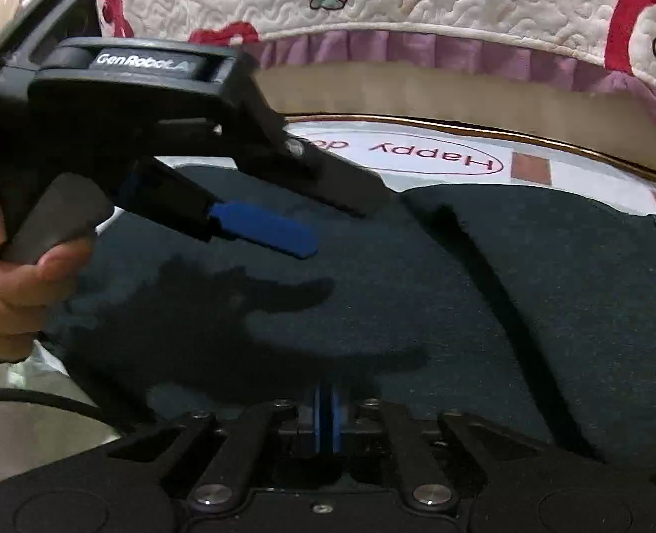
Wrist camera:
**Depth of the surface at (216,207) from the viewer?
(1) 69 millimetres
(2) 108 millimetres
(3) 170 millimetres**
(3) 170 millimetres

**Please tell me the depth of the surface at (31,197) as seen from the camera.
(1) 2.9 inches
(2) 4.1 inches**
(2) 4.1 inches

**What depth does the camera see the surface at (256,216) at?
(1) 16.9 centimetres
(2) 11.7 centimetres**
(1) 16.9 centimetres

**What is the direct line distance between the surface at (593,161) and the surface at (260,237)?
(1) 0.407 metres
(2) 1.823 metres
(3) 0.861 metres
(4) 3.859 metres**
(1) 0.407 metres

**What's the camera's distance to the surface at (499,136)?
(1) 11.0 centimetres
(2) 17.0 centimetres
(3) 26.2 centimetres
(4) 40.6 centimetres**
(4) 40.6 centimetres

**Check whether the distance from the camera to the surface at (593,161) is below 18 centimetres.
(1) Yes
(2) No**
(2) No

